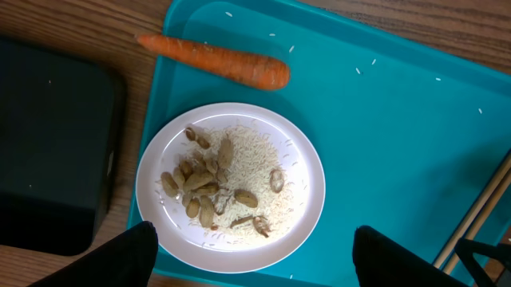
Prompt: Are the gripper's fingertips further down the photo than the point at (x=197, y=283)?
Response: No

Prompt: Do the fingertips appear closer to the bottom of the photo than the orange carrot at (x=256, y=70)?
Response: Yes

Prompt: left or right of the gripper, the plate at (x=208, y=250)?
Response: Left

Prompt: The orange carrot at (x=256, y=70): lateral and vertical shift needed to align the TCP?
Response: Right by 0.1 cm / up by 3.2 cm

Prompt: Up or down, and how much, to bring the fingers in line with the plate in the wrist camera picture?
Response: Down by 16.2 cm

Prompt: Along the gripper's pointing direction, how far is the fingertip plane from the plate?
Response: 13.6 cm

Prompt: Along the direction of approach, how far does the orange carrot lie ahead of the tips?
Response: 15.2 cm

